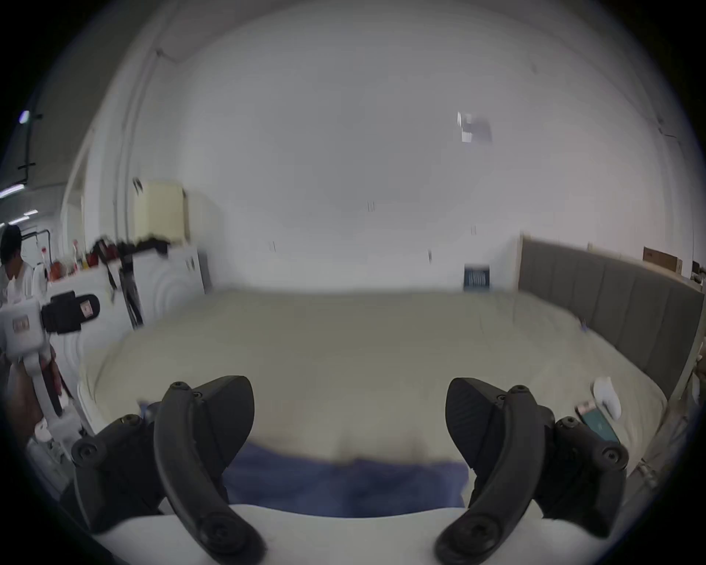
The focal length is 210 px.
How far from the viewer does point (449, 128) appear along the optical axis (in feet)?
3.05

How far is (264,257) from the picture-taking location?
1.30m

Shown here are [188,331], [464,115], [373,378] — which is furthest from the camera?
[464,115]

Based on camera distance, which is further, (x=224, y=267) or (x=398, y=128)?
(x=224, y=267)

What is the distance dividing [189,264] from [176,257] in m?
0.13

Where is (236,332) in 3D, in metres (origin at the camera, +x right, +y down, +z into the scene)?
(-0.440, 0.186, 0.698)

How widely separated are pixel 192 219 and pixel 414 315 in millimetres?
1748

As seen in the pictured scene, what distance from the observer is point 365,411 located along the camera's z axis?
378 mm

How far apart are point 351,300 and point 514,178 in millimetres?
1257

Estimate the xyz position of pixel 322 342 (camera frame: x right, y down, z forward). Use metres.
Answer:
(-0.097, 0.189, 0.642)

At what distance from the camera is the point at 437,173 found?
1026 mm

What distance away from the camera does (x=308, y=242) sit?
4.037ft

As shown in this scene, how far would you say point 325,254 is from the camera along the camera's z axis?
48.56 inches

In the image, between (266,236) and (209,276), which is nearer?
(266,236)

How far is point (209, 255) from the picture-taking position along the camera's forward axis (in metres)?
1.37

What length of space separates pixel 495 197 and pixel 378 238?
77.9cm

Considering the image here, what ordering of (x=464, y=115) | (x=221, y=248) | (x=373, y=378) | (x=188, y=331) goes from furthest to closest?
(x=221, y=248)
(x=464, y=115)
(x=188, y=331)
(x=373, y=378)

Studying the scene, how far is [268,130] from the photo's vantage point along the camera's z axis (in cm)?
106.5

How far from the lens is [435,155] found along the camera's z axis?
99.6 cm

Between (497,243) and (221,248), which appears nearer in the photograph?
(497,243)

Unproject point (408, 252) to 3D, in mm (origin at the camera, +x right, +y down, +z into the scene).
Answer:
(317, -174, 1167)

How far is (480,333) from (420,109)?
1241 millimetres

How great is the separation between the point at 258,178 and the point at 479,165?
1.38m
